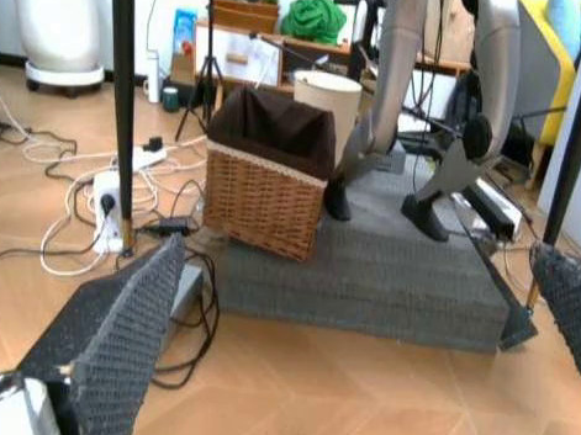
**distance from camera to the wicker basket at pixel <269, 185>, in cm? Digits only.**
100.2

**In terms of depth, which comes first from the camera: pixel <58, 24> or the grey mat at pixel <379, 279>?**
grey mat at pixel <379, 279>

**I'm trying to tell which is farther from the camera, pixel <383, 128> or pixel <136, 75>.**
pixel <136, 75>

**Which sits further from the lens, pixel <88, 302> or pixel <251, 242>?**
pixel <251, 242>

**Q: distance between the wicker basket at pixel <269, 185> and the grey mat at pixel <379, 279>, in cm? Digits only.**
34.0

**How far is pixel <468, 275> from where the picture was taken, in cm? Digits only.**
110.3

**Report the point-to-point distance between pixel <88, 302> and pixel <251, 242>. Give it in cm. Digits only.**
97.3

